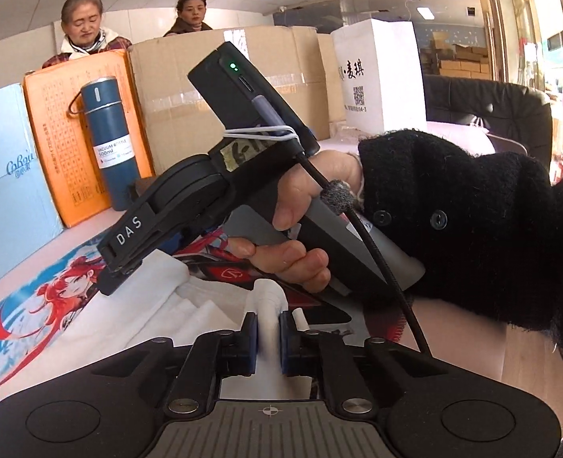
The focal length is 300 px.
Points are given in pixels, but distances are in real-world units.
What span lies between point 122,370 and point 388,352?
0.081m

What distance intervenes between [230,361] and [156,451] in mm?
50

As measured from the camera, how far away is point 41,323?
0.205m

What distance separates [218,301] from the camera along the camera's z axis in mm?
204

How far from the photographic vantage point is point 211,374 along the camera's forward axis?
0.229 ft

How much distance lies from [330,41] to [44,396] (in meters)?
0.779

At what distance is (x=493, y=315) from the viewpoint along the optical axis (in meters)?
0.160

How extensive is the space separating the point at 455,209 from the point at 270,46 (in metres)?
0.560

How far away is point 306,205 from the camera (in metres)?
0.165

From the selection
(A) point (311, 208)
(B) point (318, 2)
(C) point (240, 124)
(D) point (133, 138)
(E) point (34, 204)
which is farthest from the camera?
(B) point (318, 2)

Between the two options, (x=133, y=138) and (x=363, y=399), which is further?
(x=133, y=138)

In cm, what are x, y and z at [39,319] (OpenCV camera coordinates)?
(-24.2, 8.6, 21.2)

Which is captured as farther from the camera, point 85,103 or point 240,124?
point 85,103

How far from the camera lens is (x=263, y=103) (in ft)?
0.446

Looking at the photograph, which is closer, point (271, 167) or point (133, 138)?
point (271, 167)

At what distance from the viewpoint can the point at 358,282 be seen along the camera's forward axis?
0.177m

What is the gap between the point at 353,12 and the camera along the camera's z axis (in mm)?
4430

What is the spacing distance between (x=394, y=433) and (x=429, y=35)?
19.741 ft

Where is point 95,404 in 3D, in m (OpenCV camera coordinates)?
(-0.043, 0.040, 0.049)

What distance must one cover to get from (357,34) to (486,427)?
2.200 feet

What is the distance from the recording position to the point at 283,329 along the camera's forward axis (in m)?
0.110

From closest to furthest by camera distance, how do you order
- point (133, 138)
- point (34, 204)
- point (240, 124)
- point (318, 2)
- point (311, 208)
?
point (240, 124) → point (311, 208) → point (34, 204) → point (133, 138) → point (318, 2)

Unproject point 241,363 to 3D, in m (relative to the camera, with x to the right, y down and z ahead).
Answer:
(-0.013, 0.044, 0.090)
